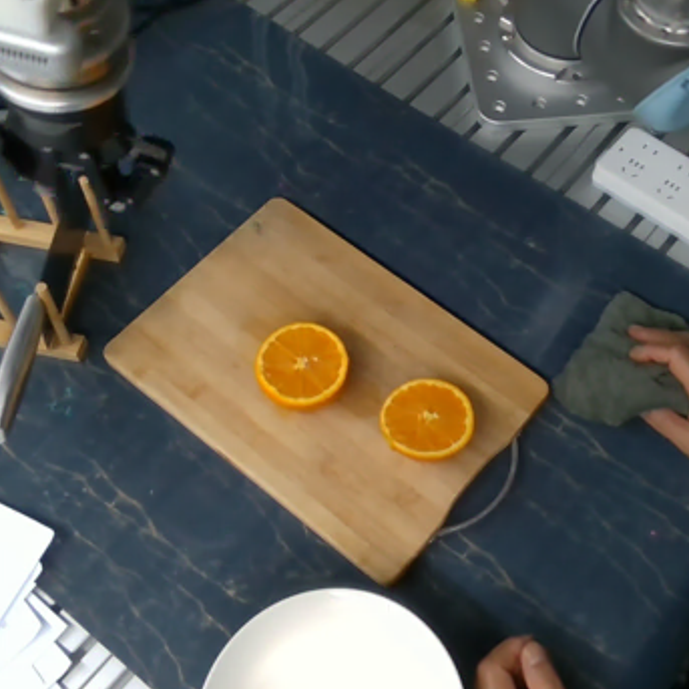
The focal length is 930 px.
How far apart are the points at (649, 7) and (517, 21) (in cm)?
21.7
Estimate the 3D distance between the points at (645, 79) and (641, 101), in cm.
2.4
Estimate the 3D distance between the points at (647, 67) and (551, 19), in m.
0.136
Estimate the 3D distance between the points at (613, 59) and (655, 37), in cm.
6.9
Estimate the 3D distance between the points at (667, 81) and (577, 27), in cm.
11.8
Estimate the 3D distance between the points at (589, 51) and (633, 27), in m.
0.081
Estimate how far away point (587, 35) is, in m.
0.910
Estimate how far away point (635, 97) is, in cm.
89.1
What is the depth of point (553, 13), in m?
0.938
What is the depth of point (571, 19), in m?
0.920
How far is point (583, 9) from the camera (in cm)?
90.5
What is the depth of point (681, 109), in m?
0.875
